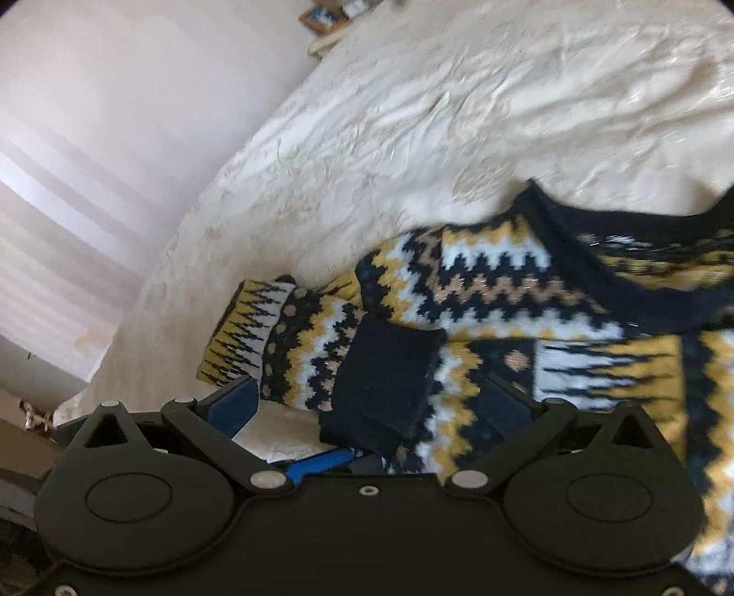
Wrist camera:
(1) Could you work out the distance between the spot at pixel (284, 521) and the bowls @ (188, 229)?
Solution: I don't see the bowls anywhere in the frame.
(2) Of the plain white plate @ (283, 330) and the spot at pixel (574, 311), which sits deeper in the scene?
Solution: This image doesn't seem to have a plain white plate in it.
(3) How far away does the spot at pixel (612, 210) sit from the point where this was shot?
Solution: Somewhere near 7.1 inches.
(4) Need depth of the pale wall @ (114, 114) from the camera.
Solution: I'd estimate 32.9 inches.
